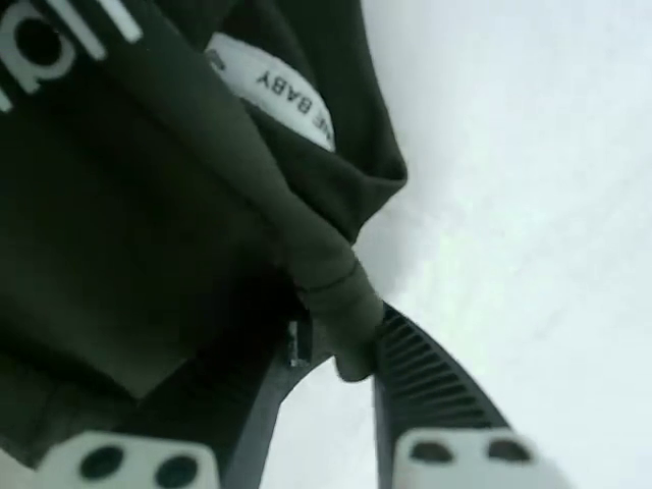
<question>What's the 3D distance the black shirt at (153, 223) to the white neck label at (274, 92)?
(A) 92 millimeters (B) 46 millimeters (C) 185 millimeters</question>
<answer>B</answer>
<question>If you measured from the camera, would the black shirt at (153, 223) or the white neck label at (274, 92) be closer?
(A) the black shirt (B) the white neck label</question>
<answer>B</answer>
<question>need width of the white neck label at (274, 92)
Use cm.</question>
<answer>1.0 centimeters</answer>
